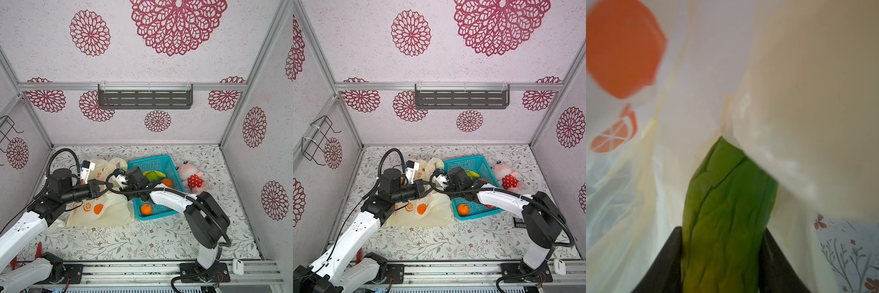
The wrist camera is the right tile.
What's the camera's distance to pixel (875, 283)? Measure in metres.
around 0.153 m

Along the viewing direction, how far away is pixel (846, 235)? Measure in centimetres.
around 16.8 cm

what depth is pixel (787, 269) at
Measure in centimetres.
around 6.6 cm

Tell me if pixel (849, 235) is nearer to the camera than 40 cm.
yes

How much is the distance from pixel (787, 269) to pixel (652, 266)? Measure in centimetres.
around 5.3 cm

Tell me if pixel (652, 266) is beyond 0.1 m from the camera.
no

